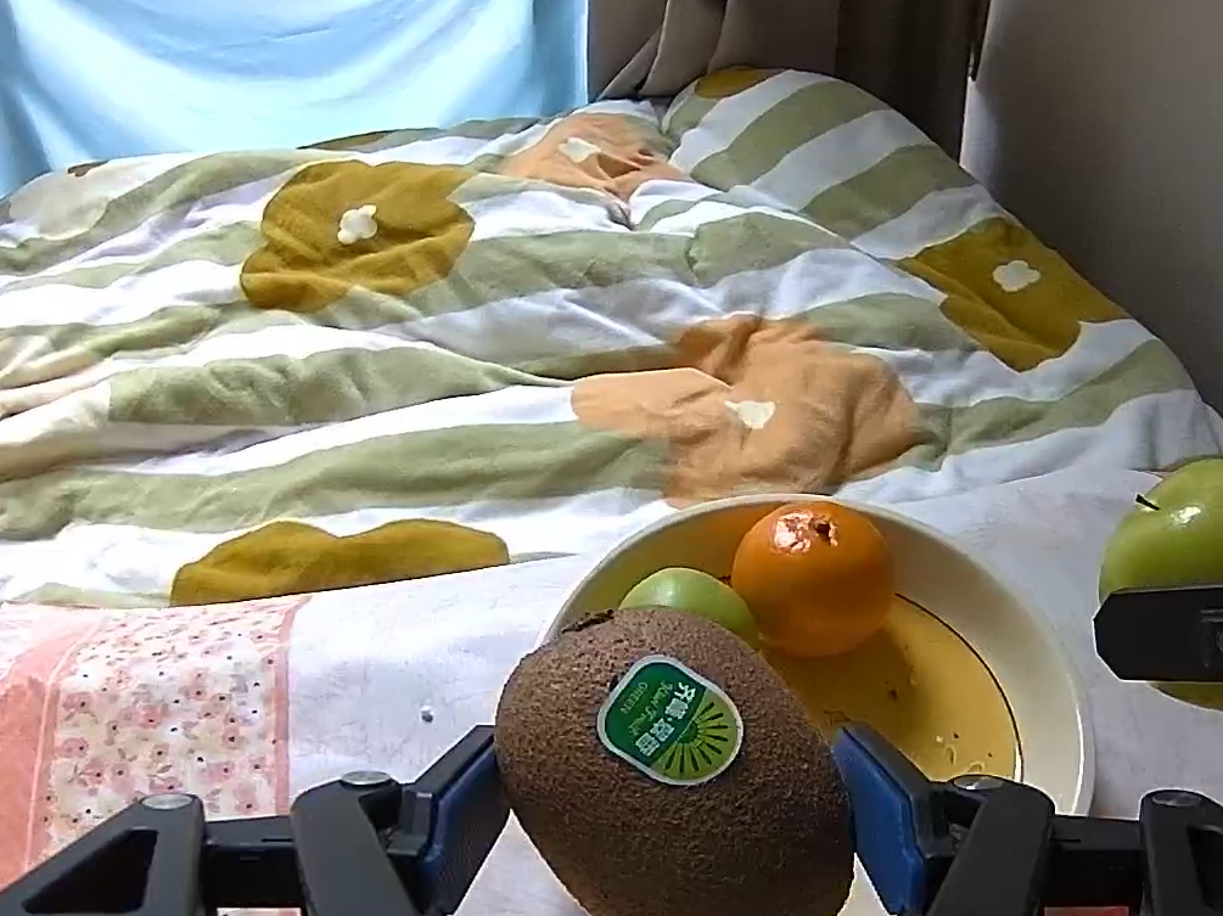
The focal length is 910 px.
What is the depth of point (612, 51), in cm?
119.6
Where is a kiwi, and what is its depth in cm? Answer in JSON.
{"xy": [731, 872], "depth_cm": 12.0}
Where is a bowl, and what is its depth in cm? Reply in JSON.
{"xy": [968, 680], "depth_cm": 34.0}
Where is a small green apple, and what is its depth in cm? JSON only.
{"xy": [1218, 521], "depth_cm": 16.3}
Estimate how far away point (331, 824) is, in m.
0.094
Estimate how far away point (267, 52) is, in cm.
118.1
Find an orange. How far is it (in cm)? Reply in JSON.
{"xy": [812, 575], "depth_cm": 32.3}
